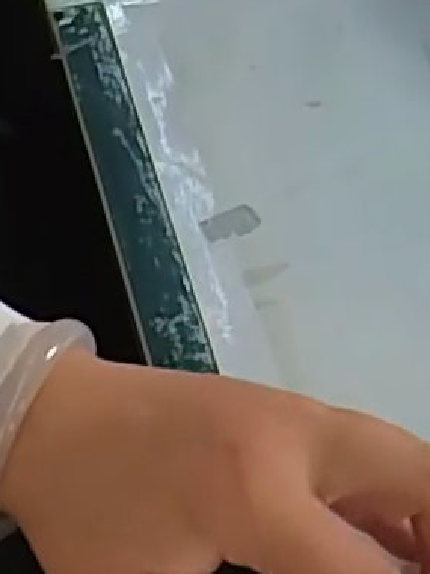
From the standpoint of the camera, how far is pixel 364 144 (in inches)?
15.60

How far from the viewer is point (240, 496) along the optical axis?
0.793 ft

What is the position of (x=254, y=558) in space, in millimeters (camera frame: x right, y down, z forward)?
(10, 69, 241)

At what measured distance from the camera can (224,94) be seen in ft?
1.333

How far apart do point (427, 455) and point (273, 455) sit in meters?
0.042

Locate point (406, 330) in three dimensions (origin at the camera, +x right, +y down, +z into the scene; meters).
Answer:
(0.072, 0.016, 0.349)

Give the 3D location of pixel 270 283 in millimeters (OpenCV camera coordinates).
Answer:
(22, -2, 358)

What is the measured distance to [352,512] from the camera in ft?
0.833

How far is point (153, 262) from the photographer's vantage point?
36.4cm

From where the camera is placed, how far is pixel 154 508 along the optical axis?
0.812 ft

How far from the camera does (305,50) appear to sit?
42.4cm

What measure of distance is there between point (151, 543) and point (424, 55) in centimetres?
28.4

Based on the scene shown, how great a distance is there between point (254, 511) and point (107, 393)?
0.184 ft

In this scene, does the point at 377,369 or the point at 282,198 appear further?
the point at 282,198

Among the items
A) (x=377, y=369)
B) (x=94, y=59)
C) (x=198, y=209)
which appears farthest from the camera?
(x=94, y=59)

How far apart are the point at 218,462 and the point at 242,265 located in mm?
129

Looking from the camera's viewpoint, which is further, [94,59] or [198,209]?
[94,59]

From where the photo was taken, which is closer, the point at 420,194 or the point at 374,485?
the point at 374,485

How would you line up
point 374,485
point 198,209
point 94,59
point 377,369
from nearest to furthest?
point 374,485 < point 377,369 < point 198,209 < point 94,59

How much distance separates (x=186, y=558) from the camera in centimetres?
24.4

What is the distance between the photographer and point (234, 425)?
0.254 m

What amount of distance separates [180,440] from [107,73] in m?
0.218

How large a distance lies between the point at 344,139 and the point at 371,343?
0.324 feet
